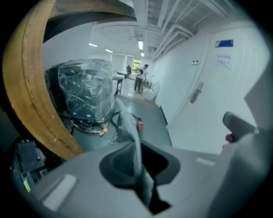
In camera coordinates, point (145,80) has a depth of 350 cm.
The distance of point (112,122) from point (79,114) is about 61 cm.
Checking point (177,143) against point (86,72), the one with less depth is point (86,72).
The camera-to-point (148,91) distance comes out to 294 cm.
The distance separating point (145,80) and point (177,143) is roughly 344 cm.
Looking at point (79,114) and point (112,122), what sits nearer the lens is point (79,114).
